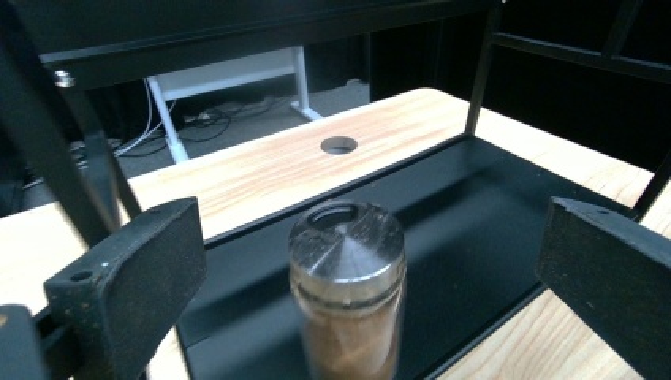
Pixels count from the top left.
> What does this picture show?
A robot gripper's dark jaws are open on either side of a shiny-topped container with brown contents, which stands on a black rack on a light wood-look table.
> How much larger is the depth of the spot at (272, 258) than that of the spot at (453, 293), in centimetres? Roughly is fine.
4
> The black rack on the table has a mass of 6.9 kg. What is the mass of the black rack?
6.9 kg
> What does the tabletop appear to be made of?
Light wood or wood-effect laminate
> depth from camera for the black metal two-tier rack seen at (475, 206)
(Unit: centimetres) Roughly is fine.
32
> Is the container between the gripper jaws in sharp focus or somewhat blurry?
Somewhat blurry
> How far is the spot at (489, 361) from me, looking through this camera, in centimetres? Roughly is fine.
20
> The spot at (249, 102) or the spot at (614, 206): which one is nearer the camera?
spot at (614, 206)
